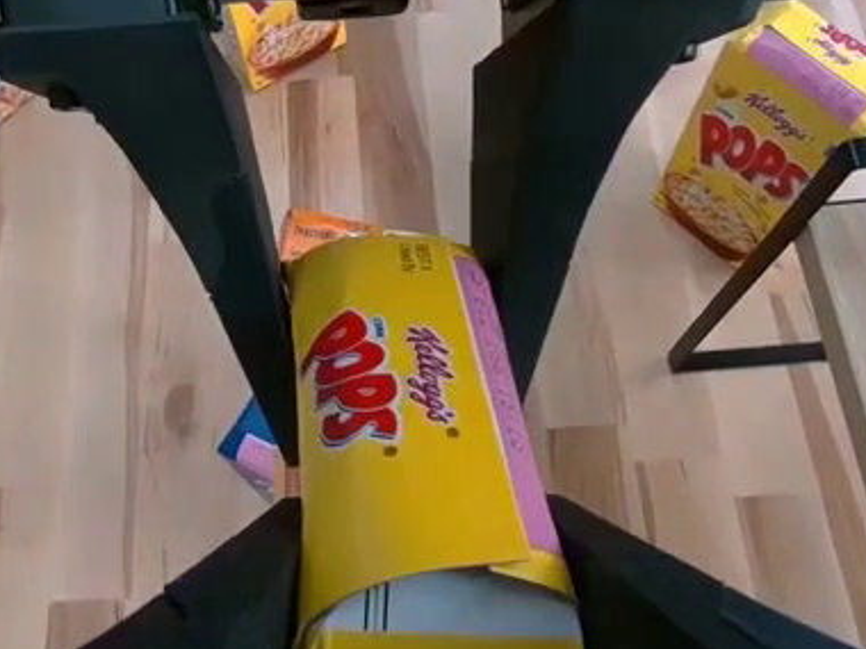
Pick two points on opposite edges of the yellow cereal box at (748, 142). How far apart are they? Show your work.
Real size ≈ 12.5 cm
Edge pixels: (674, 217), (854, 37)
Apparent size = sqrt((854 - 674)^2 + (217 - 37)^2) = 255 px
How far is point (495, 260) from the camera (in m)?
0.125
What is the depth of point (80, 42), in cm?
9.4
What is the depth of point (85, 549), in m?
0.390
